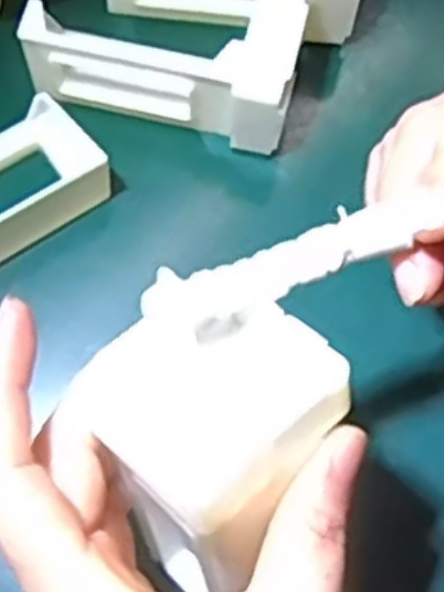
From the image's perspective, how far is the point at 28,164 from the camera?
1.315ft

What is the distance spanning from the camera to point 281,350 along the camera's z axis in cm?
25.0

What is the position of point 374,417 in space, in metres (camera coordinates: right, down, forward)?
(0.057, 0.046, 0.375)

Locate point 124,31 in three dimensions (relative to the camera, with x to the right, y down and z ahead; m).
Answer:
(-0.044, -0.118, 0.426)

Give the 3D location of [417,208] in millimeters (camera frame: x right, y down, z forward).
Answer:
(50, -23, 253)

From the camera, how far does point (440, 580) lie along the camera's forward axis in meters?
0.357

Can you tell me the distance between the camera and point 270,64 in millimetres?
367

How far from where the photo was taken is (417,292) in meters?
0.265

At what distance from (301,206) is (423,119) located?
145mm

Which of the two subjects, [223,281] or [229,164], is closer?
[223,281]

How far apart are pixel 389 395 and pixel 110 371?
151 mm

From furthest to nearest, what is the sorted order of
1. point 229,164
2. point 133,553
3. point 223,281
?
point 229,164 > point 133,553 > point 223,281

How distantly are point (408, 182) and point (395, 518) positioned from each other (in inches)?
5.96

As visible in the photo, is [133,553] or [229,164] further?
[229,164]

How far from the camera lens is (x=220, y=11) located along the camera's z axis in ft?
1.374

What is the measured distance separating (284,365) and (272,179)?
0.570ft

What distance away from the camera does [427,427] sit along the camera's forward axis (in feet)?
1.225

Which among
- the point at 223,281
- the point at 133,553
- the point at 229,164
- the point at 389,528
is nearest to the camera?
the point at 223,281

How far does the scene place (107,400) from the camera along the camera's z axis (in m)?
0.258

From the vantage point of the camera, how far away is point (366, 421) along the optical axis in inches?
14.76

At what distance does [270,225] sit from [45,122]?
104 mm

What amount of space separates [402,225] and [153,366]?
0.246ft
